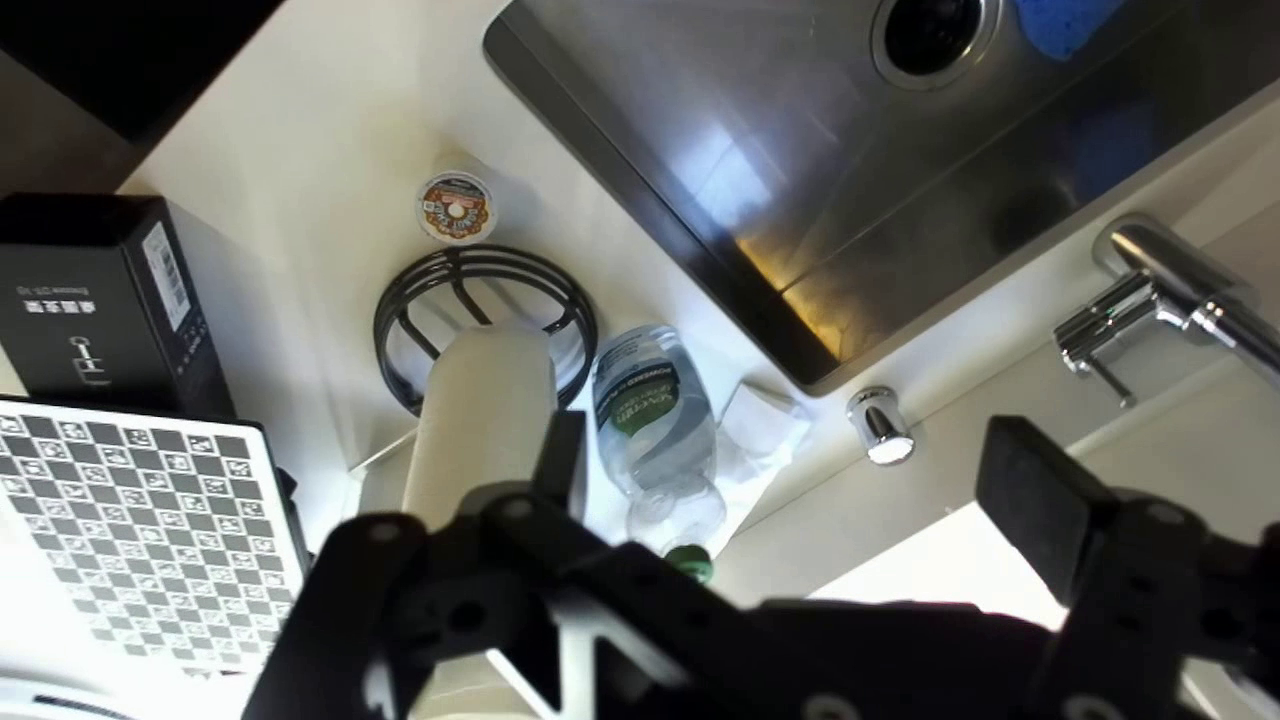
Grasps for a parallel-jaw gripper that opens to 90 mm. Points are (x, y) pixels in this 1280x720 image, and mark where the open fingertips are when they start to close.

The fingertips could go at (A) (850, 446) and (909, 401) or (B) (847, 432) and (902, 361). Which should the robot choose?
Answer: A

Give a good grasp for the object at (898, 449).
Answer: [[848, 440], [909, 407]]

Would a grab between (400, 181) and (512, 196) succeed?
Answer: Yes

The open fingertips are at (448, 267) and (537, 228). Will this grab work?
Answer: No

